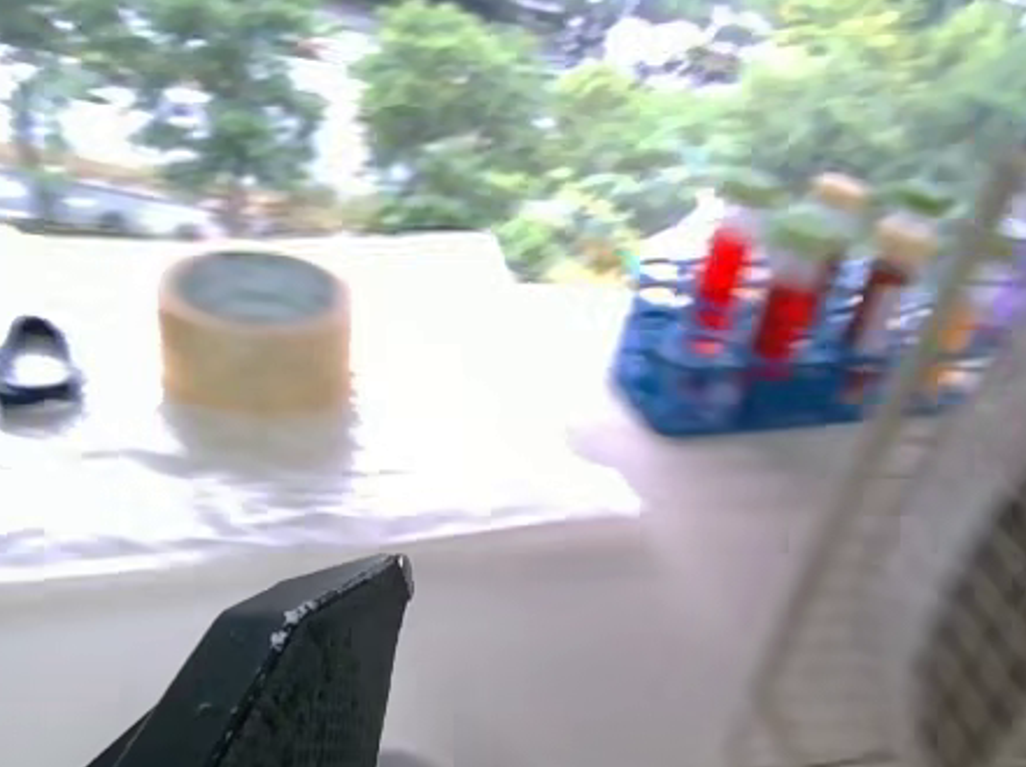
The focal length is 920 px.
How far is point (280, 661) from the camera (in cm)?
6.9
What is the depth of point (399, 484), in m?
0.394
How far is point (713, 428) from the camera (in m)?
0.492
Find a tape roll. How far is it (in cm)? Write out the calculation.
Location: (254, 324)
Endpoints: (162, 333), (348, 328)
Span in the image = sqrt((348 - 162)**2 + (333 - 328)**2) = 186 px
Actual span ~ 7.6 cm
Distance = focal length * actual span / span in the image = 920 * 7.6 / 186 = 37.6 cm
